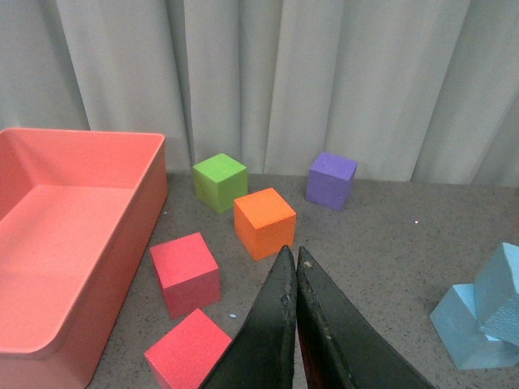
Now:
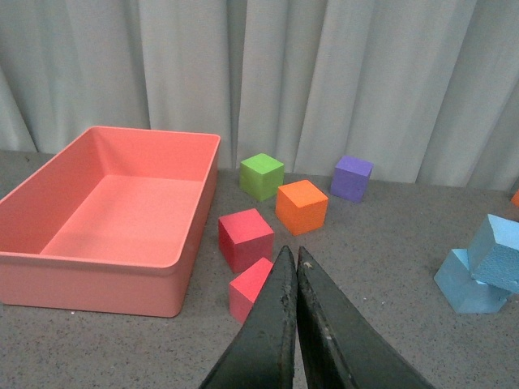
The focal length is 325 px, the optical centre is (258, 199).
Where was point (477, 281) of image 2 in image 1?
[487, 336]
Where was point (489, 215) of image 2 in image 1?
[504, 245]
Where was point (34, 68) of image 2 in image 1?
out of view
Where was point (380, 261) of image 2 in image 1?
[362, 293]
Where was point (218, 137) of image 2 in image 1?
[162, 136]
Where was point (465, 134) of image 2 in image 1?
[471, 122]
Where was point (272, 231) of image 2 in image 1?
[215, 266]
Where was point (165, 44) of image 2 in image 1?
[88, 20]
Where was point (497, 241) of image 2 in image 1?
[517, 290]
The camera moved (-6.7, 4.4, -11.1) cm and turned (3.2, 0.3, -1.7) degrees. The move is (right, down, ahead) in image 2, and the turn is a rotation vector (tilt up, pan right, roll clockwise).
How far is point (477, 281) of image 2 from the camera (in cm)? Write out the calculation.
Same point in image 1: (487, 336)
Lens distortion: small
Without the rotation = (487, 336) rotated by (-3.2, -0.3, 1.7) degrees = (486, 364)
Shift in y = 364 - 281 = 83 px
Pixels from centre = 364 - 199 = 165 px
Depth = (focal length × move down - pixels from centre × move ahead) / shift = (325 × 4.4 - 165 × (-11.1)) / 83 = (1430 - (-1831.5)) / 83 = 3261.5 / 83 = 39.3 cm
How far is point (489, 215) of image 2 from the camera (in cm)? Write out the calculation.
Same point in image 1: (504, 245)
Lens distortion: small
Without the rotation = (504, 245) rotated by (-3.2, -0.3, 1.7) degrees = (502, 271)
Shift in y = 271 - 215 = 56 px
Pixels from centre = 271 - 199 = 72 px
Depth = (focal length × move down - pixels from centre × move ahead) / shift = (325 × 4.4 - 72 × (-11.1)) / 56 = (1430 - (-799.2)) / 56 = 2229.2 / 56 = 39.8 cm
